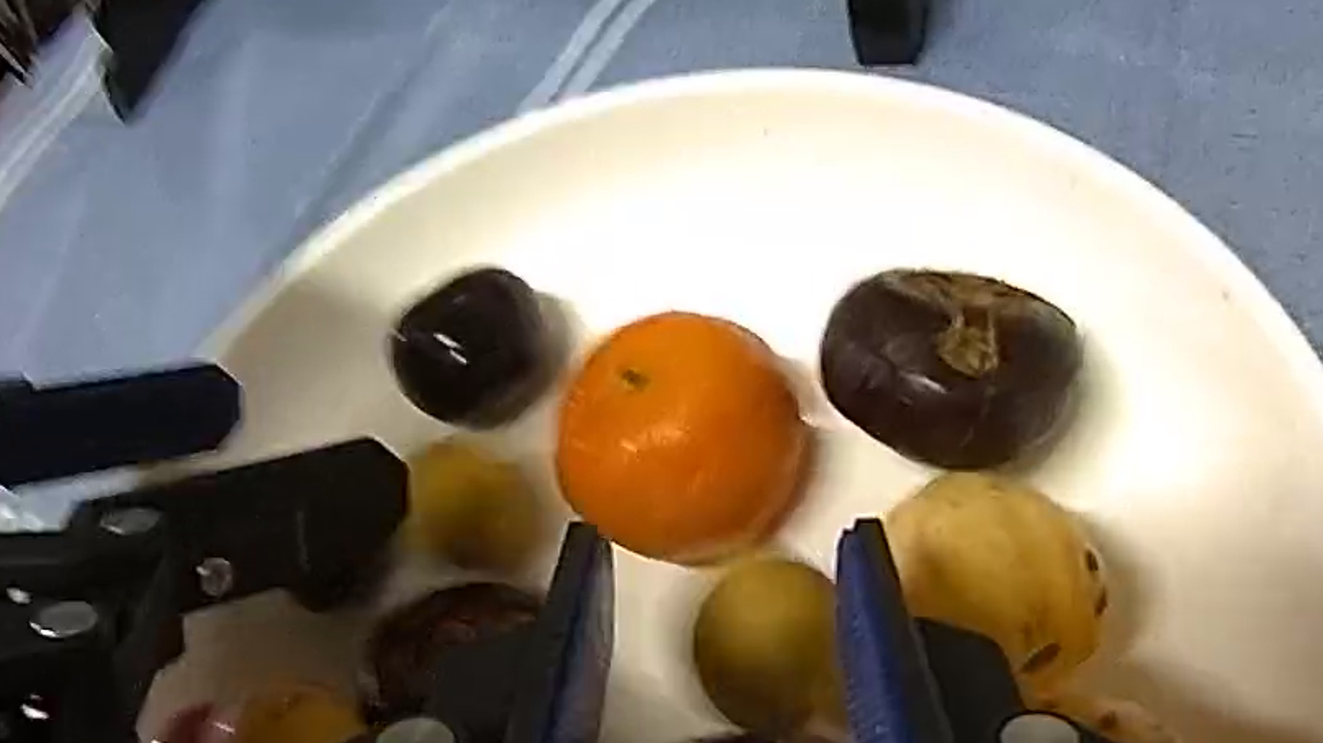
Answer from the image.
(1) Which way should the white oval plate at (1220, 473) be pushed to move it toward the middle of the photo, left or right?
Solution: Left
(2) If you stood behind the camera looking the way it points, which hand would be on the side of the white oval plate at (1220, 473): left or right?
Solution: Right
